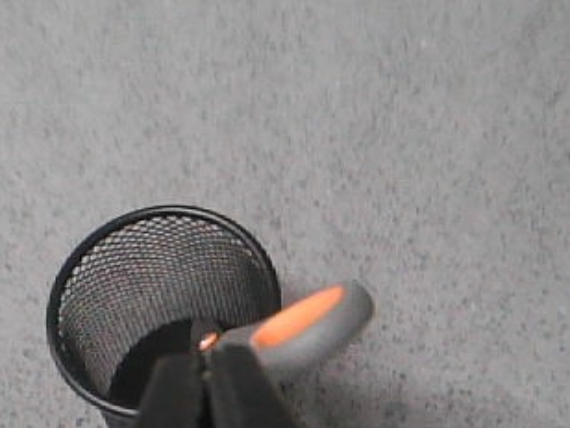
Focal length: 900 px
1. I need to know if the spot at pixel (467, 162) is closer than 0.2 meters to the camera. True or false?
False
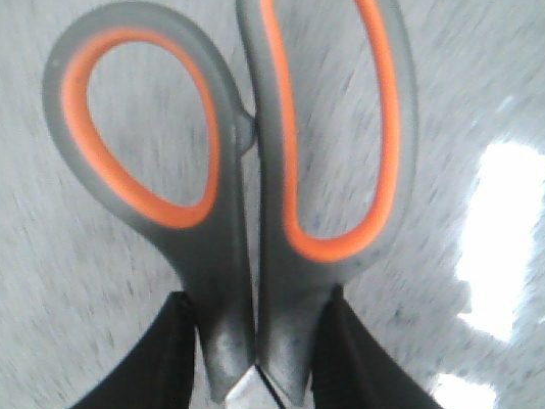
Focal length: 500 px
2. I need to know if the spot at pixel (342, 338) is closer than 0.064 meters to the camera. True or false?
False
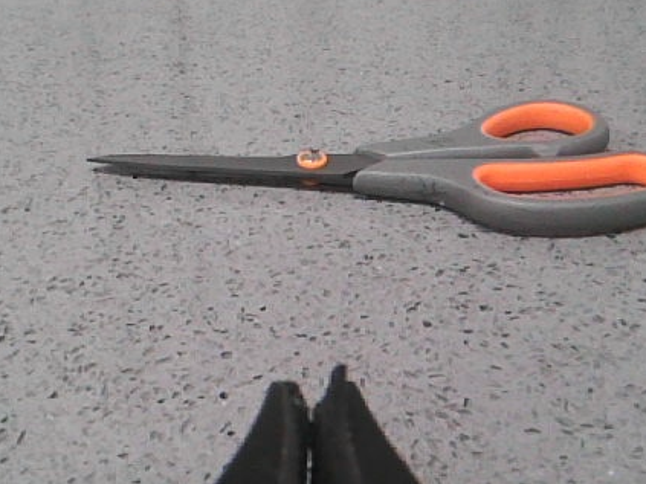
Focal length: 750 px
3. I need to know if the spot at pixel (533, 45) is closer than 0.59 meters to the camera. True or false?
True
